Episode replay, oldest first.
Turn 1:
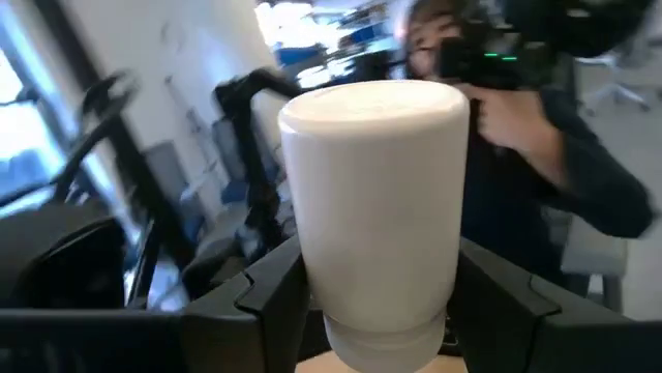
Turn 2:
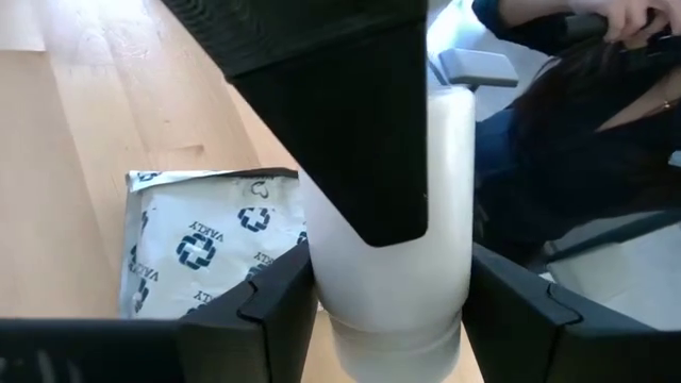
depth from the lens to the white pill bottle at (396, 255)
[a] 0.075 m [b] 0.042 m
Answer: a
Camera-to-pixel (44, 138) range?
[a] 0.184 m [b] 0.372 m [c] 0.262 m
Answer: c
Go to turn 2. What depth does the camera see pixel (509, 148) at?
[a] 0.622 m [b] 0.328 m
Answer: a
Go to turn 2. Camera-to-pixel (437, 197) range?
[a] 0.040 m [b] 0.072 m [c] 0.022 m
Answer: b
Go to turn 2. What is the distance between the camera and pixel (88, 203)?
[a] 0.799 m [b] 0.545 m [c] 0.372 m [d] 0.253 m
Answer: d
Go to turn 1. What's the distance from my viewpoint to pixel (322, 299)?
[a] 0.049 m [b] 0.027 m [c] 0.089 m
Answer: c
